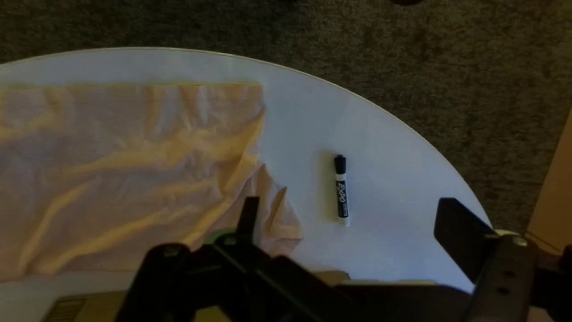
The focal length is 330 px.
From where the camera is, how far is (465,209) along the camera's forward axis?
14.2cm

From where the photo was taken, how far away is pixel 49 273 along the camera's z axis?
485 mm

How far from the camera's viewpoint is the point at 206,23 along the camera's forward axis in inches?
42.12

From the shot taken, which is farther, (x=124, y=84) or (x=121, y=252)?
(x=121, y=252)

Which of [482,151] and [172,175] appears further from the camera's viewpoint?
[482,151]

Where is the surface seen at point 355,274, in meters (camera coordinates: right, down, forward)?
(0.122, 0.199, 0.585)

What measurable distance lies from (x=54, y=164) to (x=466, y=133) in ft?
4.58

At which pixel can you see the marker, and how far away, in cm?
[342,192], 52.1 cm

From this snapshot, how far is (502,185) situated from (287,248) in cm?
132.5

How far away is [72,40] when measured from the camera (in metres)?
1.02

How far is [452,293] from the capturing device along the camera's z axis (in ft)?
0.31

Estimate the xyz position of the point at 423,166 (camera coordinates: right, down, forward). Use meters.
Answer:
(0.223, 0.006, 0.536)

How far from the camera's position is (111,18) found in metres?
1.02

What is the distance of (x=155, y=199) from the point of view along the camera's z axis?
1.576 feet

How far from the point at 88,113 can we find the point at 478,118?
138.5 centimetres

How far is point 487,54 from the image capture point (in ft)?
4.13

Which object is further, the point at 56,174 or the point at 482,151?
the point at 482,151

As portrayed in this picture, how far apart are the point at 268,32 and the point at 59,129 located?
32.40 inches
